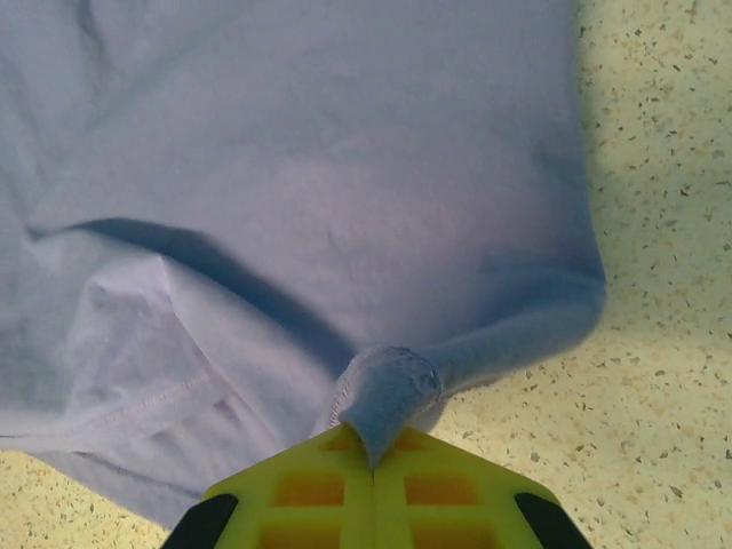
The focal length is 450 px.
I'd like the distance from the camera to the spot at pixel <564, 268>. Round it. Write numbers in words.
nineteen centimetres
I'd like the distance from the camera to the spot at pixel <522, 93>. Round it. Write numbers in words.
twenty centimetres
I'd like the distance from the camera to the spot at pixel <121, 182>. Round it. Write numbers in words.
twenty-eight centimetres
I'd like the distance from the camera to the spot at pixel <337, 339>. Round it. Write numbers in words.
twenty-two centimetres
